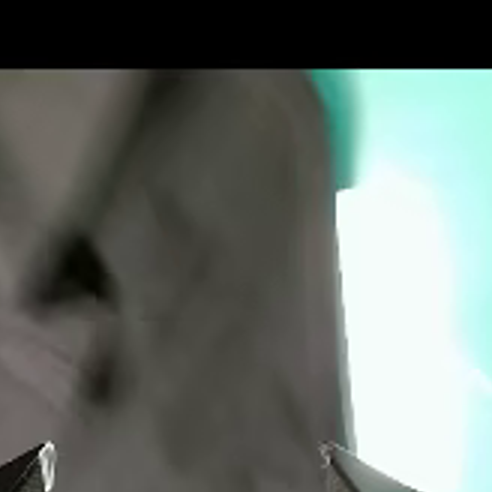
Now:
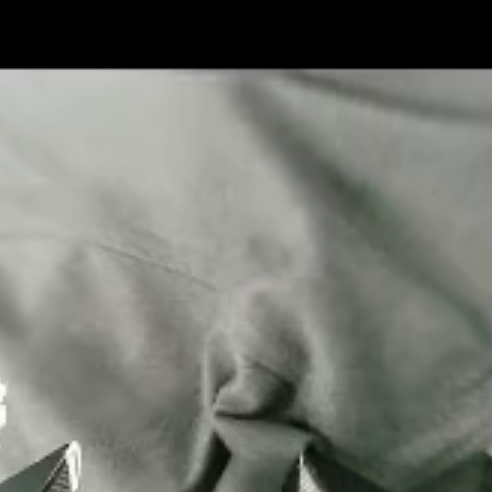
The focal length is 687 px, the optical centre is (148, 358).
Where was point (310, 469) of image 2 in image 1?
on the gripper
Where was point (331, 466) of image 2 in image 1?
on the gripper
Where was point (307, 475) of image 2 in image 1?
on the gripper
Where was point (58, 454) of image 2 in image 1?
on the gripper
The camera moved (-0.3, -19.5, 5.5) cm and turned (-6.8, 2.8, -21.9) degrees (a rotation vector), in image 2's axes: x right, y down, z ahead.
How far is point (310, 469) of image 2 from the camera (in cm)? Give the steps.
In image 1: it moves with the camera, so can't triangulate
Estimated depth ≈ 14.7 cm
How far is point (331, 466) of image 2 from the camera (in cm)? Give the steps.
In image 1: it moves with the camera, so can't triangulate
Estimated depth ≈ 14.6 cm
